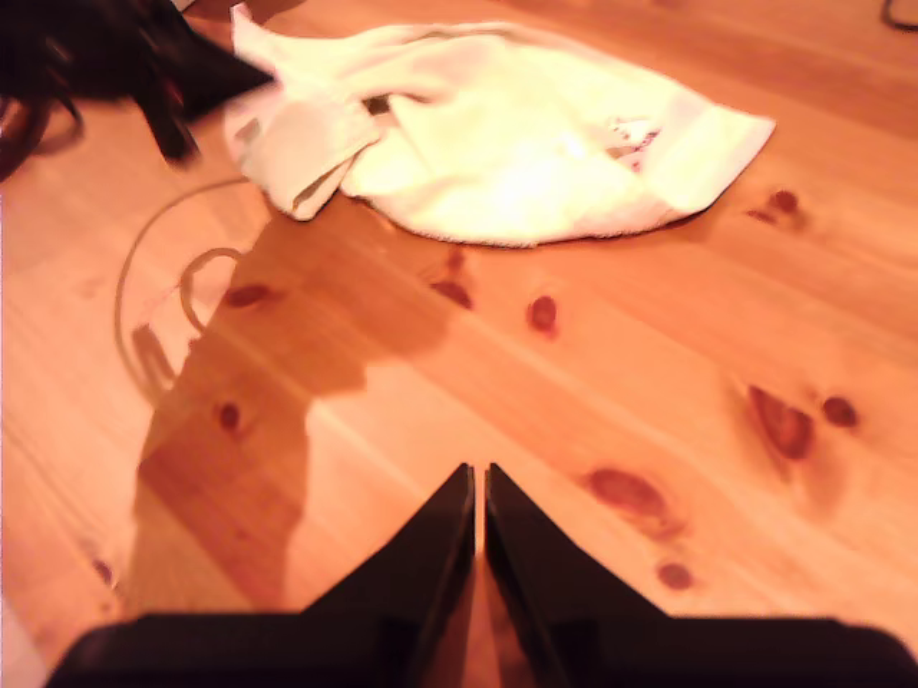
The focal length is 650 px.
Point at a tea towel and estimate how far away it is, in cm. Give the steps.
Position in the image: (504, 142)
Opposite edges: (227, 115), (759, 151)
Span in pixels = sqrt((759 - 227)^2 + (151 - 115)^2) = 533 px
True span ≈ 36.4 cm
Distance from the camera = focal length * true span / span in pixels = 650 * 36.4 / 533 = 44.4 cm
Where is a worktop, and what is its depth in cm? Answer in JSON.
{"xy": [603, 416], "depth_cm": 32.7}
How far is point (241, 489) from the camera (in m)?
0.347
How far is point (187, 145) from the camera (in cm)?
35.6
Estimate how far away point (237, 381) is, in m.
0.384
